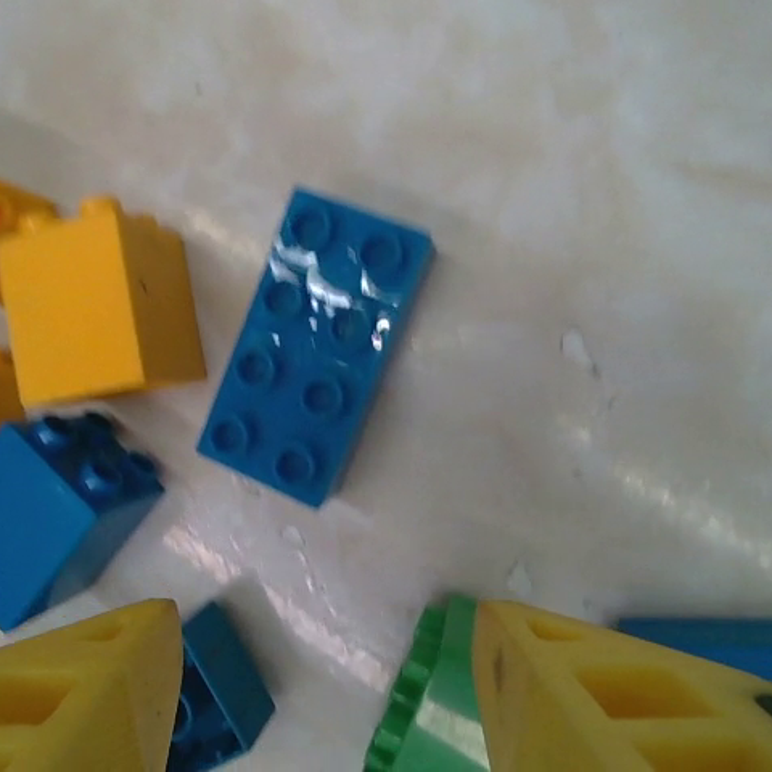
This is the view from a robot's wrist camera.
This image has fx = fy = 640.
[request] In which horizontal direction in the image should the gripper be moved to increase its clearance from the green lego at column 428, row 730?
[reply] left
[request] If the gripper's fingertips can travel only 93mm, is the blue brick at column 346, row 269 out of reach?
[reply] no
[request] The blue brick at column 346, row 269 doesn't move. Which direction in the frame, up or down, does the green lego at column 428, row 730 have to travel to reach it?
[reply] up
